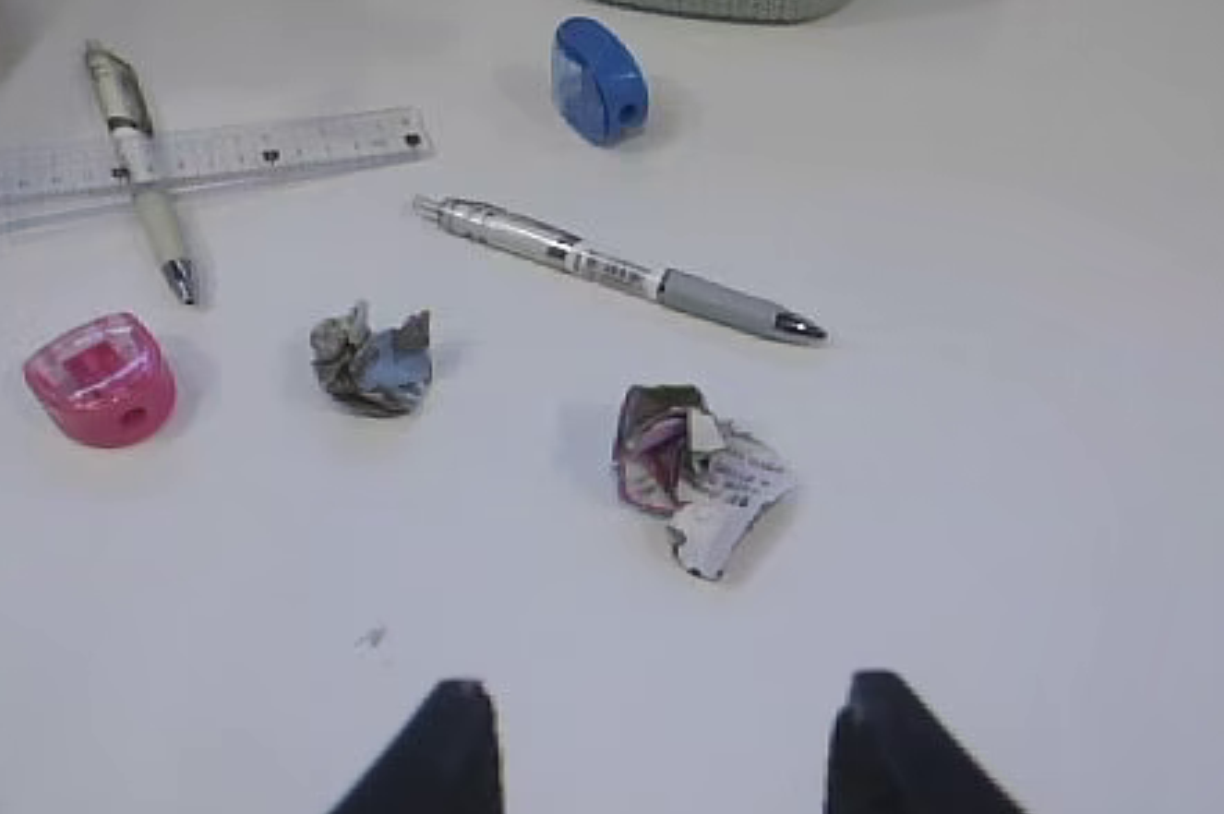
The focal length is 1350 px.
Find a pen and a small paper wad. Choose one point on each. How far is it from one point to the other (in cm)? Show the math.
Pen: pixel (477, 220), depth ≈ 46.0 cm
Small paper wad: pixel (693, 469), depth ≈ 38.8 cm
Offset across the image ≈ 10.9 cm
Depth offset = 46.0 - 38.8 = 7.2 cm
Total distance = sqrt(offset across the image^2 + depth offset^2) = sqrt(10.9^2 + 7.2^2) = 13.1 cm
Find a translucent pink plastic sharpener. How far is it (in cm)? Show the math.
Position in the image: (101, 377)
Opposite edges: (69, 329), (141, 438)
Size in the image = sqrt((141 - 69)^2 + (438 - 329)^2) = 131 px
Actual size ≈ 4.1 cm
Distance = focal length * actual size / size in the image = 1350 * 4.1 / 131 = 42.3 cm
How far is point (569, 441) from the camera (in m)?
0.41
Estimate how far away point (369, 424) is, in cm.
41.7
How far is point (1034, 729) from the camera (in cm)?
35.6
